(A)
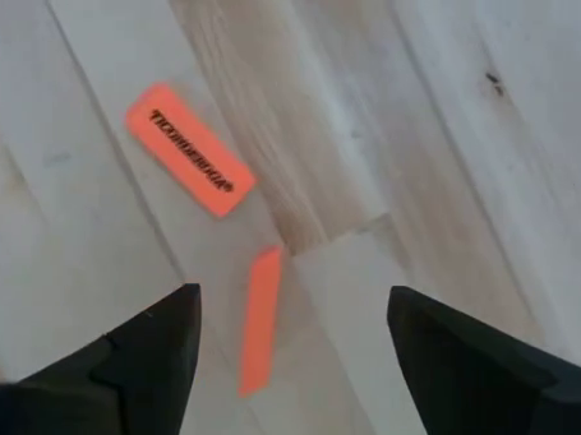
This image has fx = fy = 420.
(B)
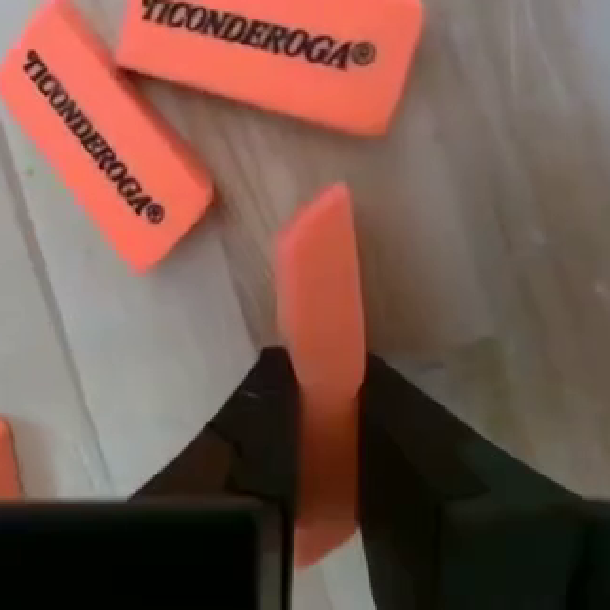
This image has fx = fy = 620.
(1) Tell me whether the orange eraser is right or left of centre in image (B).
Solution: Left.
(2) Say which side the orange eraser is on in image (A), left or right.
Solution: Left.
